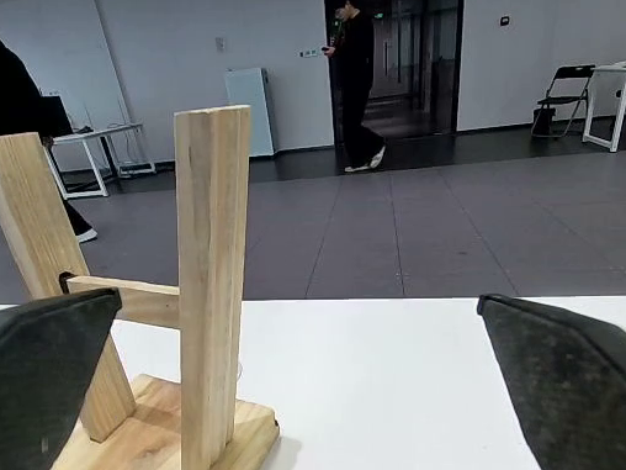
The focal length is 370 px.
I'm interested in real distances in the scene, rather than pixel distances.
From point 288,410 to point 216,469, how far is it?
82 mm

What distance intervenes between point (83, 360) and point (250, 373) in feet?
0.940

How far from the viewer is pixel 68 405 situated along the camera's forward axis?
2.81 inches

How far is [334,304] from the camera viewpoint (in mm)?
437

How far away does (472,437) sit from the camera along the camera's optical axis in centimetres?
25.6

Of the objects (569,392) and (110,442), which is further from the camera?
(110,442)

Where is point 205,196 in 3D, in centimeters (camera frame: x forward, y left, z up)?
(17.1, 4.9, 1.7)

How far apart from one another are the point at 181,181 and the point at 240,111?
0.041m

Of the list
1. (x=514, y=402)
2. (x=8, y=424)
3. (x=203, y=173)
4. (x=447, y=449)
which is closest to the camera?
(x=8, y=424)

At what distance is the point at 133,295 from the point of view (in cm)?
21.9

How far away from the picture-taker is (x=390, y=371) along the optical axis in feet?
1.069

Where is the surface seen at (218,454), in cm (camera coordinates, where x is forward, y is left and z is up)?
(23.2, 6.2, -14.5)

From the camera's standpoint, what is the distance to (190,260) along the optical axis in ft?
0.592

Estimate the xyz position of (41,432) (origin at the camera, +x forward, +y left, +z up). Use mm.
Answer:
(63, 49, -35)

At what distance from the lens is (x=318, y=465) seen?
0.247 metres

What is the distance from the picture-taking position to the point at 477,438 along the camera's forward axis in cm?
25.5

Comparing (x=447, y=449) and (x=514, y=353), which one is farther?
(x=447, y=449)

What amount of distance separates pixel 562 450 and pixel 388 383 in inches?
10.46

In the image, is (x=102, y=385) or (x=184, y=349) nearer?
(x=184, y=349)

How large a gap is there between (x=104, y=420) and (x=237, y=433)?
10.0 cm

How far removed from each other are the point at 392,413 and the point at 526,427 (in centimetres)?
23.2

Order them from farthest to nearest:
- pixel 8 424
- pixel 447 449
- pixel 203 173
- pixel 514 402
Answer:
pixel 447 449 > pixel 203 173 > pixel 514 402 > pixel 8 424

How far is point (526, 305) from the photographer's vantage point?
3.09 inches
